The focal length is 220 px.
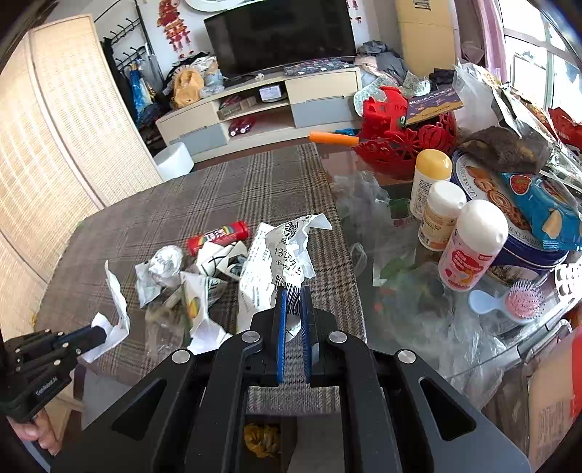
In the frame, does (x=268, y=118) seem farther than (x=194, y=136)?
Yes

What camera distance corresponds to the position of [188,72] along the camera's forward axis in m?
1.150

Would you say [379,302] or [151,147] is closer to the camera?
[379,302]

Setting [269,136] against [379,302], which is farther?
[269,136]

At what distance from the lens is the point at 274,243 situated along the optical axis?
13.9 cm

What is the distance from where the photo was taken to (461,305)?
0.741ft

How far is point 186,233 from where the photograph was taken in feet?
1.285

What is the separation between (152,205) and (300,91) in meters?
1.178

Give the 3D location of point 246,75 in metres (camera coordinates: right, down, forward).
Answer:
(-0.351, -1.289, 1.394)

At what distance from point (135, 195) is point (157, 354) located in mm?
560

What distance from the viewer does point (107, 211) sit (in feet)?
1.945

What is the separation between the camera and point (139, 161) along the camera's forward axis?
1.010 meters

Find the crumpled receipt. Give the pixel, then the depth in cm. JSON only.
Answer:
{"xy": [291, 251], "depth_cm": 13.7}

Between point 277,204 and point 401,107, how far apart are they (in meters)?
0.296

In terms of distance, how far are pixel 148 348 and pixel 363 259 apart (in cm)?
36.5

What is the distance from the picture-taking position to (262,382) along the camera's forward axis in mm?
65

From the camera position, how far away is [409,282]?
297mm

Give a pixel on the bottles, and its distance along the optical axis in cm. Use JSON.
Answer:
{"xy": [468, 248], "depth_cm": 16.5}

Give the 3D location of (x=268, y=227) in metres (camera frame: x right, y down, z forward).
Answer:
(-0.028, -0.015, 0.277)

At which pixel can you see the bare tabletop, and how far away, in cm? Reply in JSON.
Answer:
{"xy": [429, 256], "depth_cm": 29.6}
